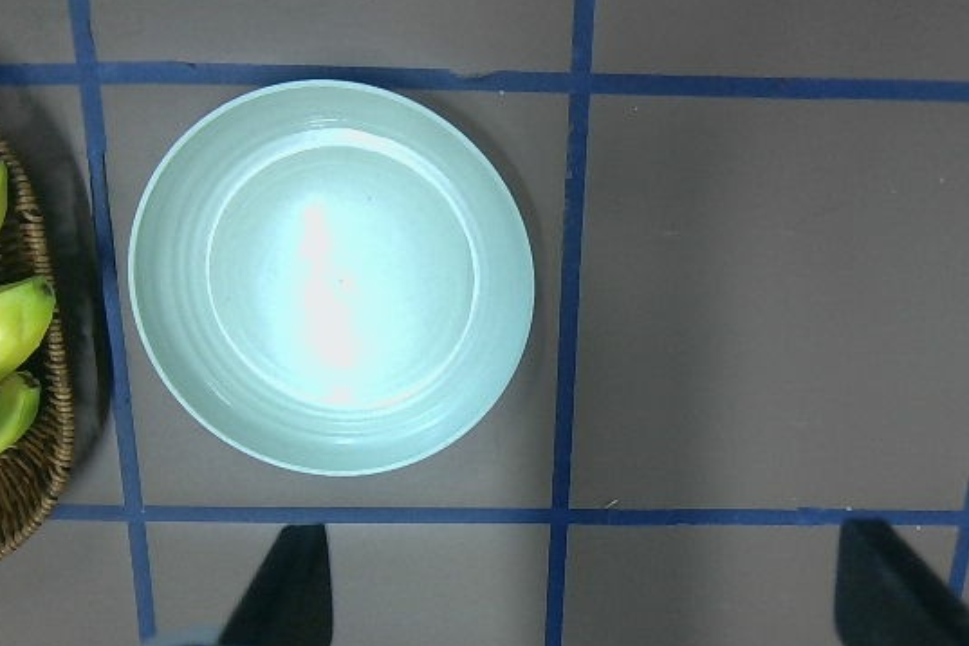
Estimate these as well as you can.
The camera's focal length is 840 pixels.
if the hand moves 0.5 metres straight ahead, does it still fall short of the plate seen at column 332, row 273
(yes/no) No.
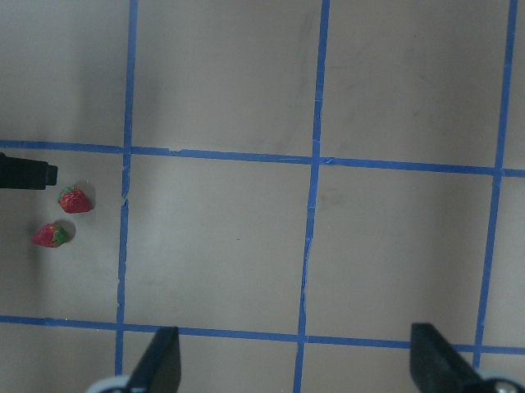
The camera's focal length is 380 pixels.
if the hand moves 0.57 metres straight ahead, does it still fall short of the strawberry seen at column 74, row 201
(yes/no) No.
